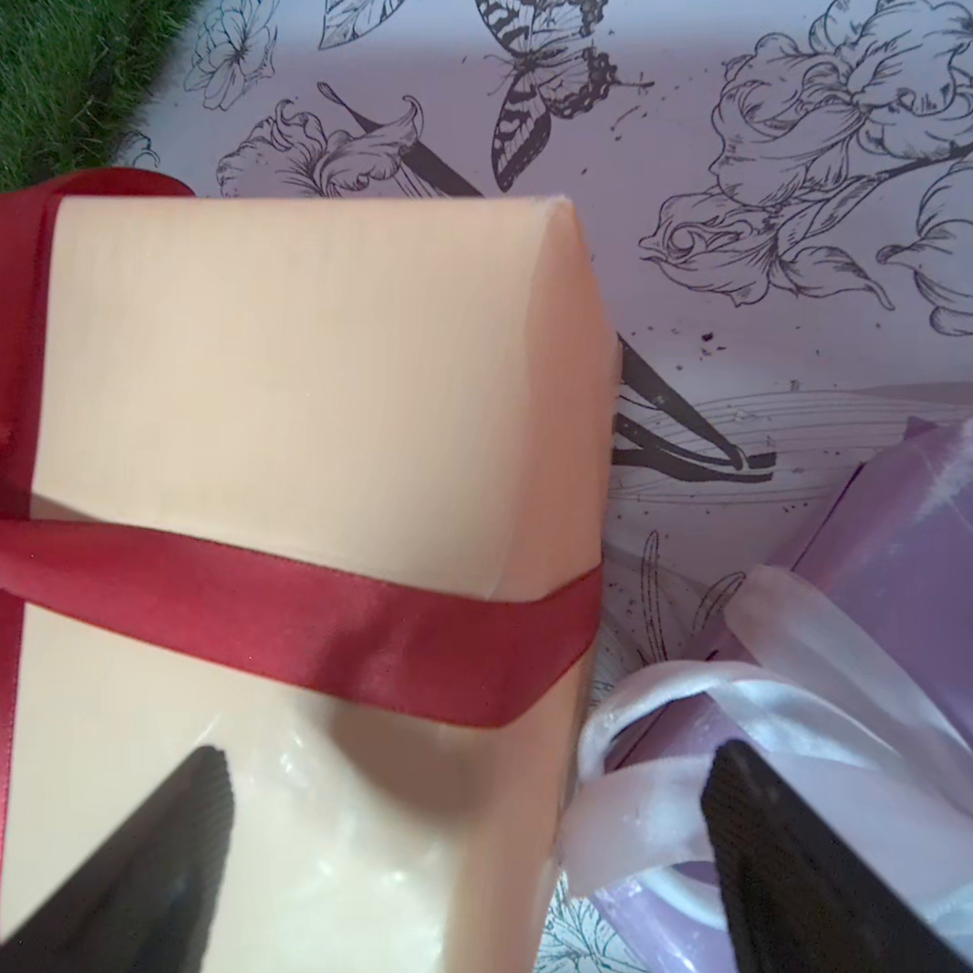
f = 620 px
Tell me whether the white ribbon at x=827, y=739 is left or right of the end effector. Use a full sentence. Compared with the jaws, the white ribbon at x=827, y=739 is off to the right.
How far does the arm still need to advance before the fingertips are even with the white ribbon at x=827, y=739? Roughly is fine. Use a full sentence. Ignoring sideways offset, the white ribbon at x=827, y=739 is ahead of the fingertips along the gripper's pointing direction by 2 centimetres.
